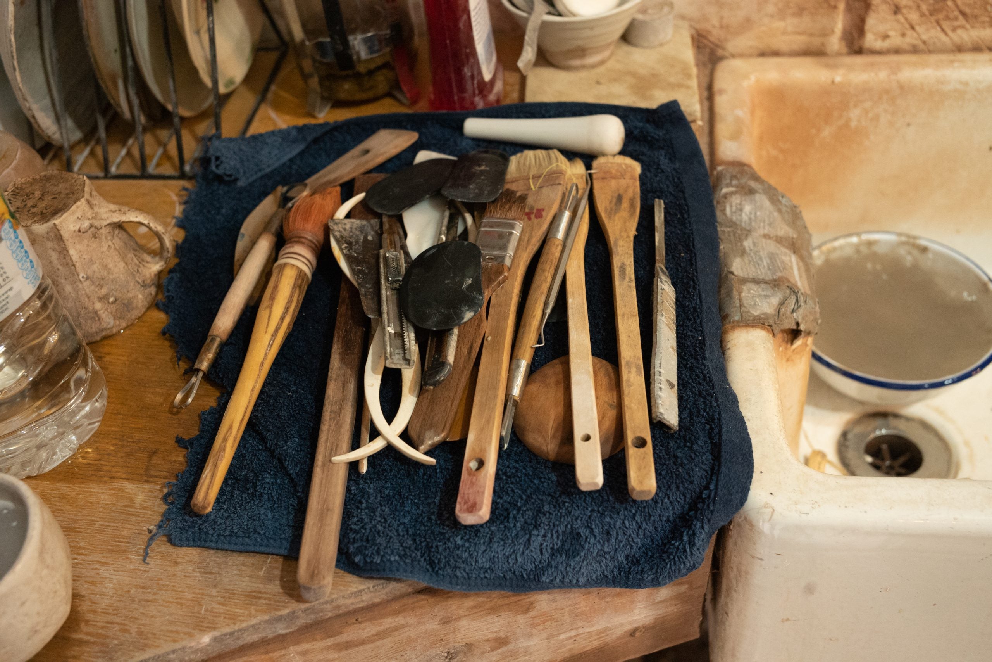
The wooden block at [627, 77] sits 37 inches from the camera.
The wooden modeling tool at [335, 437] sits 26 inches from the camera.
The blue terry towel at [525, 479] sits 25 inches from the camera.
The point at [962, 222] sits 40 inches from the camera.
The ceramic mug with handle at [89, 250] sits 27 inches from the camera.
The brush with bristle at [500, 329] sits 26 inches from the camera.
